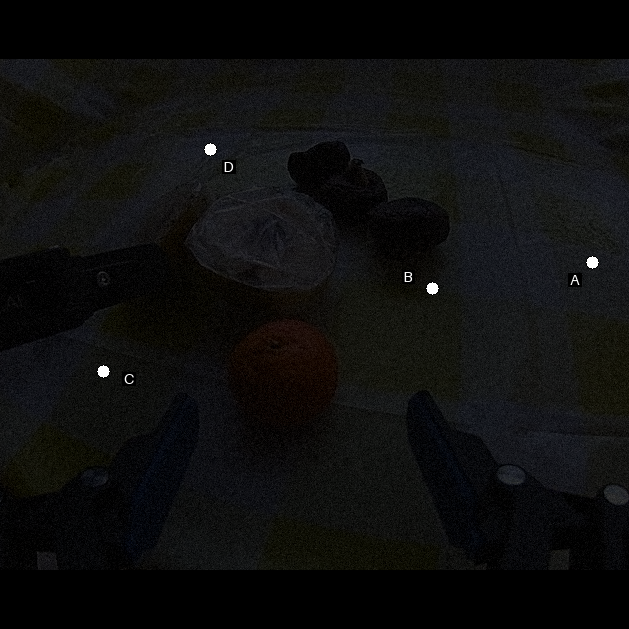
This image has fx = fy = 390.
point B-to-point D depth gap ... 11.6cm
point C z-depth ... 16.1cm
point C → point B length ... 16.0cm
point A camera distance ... 18.4cm
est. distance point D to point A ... 29.4cm
